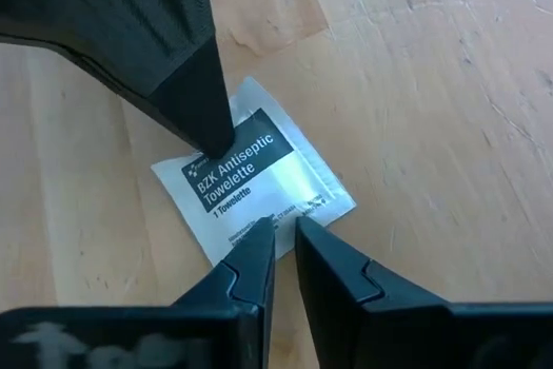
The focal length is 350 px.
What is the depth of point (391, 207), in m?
0.101
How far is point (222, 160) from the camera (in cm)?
11.8
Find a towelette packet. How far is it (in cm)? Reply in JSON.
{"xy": [252, 181], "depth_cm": 11.4}
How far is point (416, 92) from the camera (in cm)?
10.4
